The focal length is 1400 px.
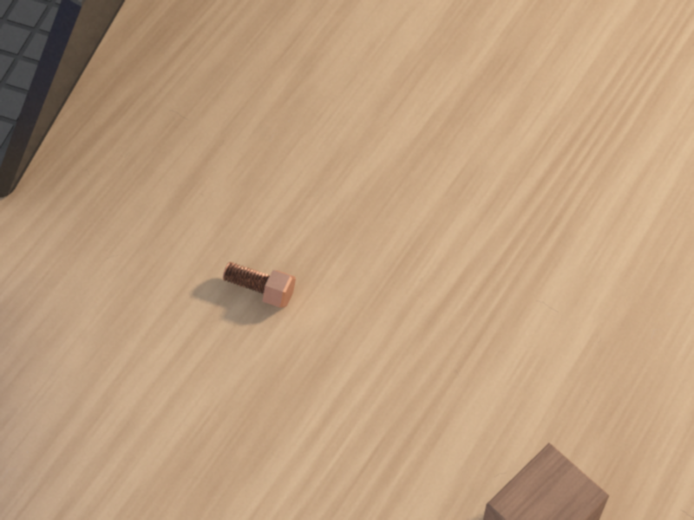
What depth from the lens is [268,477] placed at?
61.9 cm

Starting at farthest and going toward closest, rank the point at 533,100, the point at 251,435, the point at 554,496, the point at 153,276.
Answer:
the point at 533,100, the point at 153,276, the point at 251,435, the point at 554,496

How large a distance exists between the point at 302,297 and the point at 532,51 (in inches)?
7.45

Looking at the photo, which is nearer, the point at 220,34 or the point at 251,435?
the point at 251,435

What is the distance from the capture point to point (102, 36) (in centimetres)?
74.2

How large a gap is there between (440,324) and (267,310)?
8.2 centimetres

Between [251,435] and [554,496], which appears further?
[251,435]

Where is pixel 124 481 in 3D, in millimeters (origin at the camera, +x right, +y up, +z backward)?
(-99, -98, -619)

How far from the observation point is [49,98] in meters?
0.610

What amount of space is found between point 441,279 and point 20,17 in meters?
0.266

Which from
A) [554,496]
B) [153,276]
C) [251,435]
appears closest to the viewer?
[554,496]

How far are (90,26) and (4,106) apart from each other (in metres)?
0.106

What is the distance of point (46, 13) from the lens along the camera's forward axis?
2.425 feet

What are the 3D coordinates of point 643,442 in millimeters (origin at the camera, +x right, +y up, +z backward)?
(133, -82, -625)

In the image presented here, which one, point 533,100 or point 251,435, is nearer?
point 251,435

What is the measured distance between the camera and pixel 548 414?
0.632 metres

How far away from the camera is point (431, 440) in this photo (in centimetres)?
62.6

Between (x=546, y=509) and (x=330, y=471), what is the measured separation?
10.8 cm

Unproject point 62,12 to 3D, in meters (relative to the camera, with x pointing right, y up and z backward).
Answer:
(-0.108, 0.094, -0.533)

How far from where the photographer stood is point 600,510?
56.8 cm

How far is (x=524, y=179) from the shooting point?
2.284 ft

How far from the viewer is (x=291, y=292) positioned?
0.660 m
